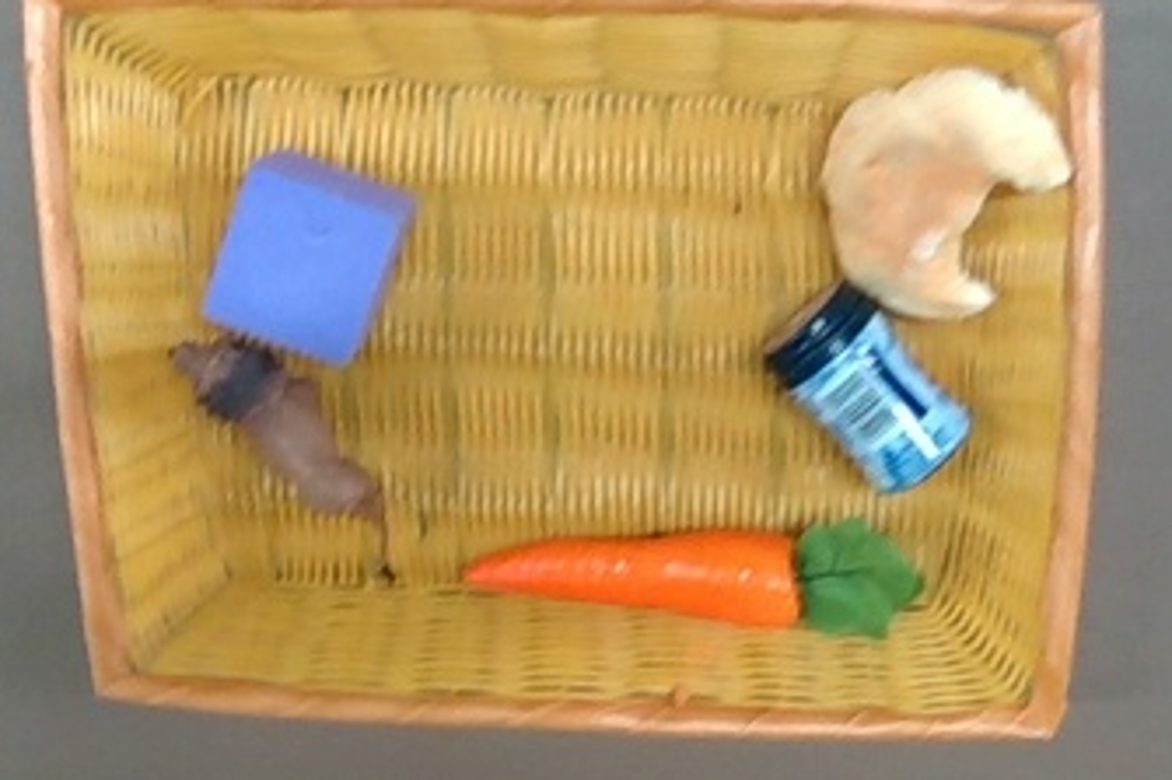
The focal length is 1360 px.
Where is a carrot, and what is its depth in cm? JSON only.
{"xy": [841, 578], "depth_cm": 55.3}
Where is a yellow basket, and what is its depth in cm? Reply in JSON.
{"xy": [606, 141], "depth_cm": 55.5}
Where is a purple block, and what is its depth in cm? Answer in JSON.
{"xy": [306, 264], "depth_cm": 50.8}
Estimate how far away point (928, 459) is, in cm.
53.1
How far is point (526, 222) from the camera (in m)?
0.56
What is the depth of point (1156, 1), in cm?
53.8
